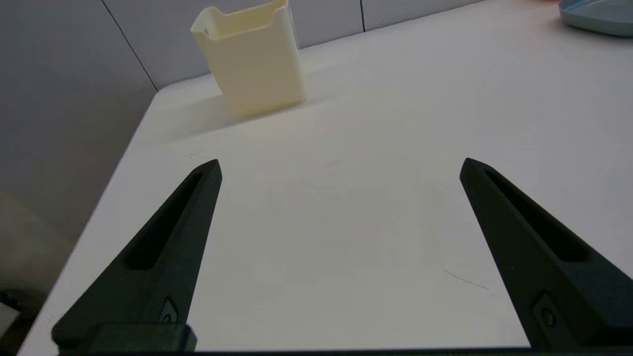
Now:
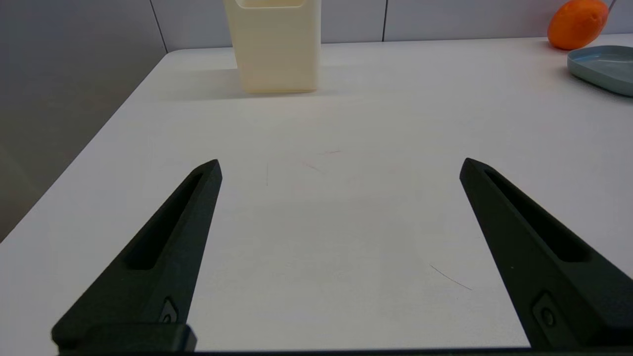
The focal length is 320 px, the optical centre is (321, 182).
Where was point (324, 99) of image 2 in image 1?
[314, 108]
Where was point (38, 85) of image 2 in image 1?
[48, 147]
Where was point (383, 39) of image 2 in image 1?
[364, 29]
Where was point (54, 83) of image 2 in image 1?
[62, 142]
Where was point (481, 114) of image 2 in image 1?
[475, 92]
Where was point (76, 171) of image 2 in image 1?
[92, 233]
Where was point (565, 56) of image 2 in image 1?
[556, 6]
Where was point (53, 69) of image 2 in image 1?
[57, 130]
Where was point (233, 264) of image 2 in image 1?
[249, 302]
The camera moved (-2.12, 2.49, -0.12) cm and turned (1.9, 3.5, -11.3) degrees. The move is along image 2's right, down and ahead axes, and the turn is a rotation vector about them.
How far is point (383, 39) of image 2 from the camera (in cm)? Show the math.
Same point in image 1: (364, 29)
Lens distortion: small
With the camera's turn undone = (364, 29) rotated by (-1.9, -3.5, 11.3) degrees = (371, 52)
Disparity in y = 52 − 39 = 13 px
Pixels from centre = 52 − 182 = -130 px
Depth = (focal length × move down − pixels from centre × move ahead) / disparity = (320 × 2.49 − (-130) × (-0.12)) / 13 = (796.8 − 15.6) / 13 = 781.2 / 13 = 60.1 cm
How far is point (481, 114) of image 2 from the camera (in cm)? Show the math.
Same point in image 1: (475, 92)
Lens distortion: small
With the camera's turn undone = (475, 92) rotated by (-1.9, -3.5, 11.3) degrees = (464, 134)
Disparity in y = 134 − 114 = 20 px
Pixels from centre = 134 − 182 = -48 px
Depth = (focal length × move down − pixels from centre × move ahead) / disparity = (320 × 2.49 − (-48) × (-0.12)) / 20 = (796.8 − 5.76) / 20 = 791.04 / 20 = 39.6 cm
